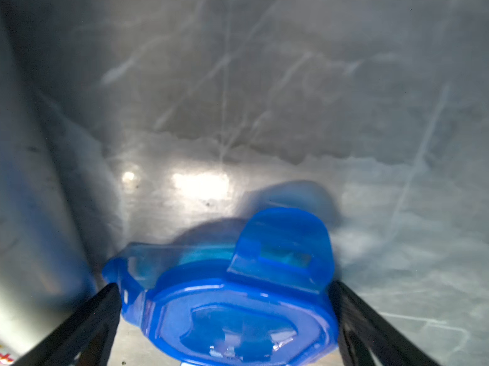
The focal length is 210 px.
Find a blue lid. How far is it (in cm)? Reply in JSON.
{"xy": [246, 310], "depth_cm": 8.8}
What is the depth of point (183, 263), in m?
0.09
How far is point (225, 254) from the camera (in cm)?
8.7
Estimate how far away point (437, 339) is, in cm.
11.5
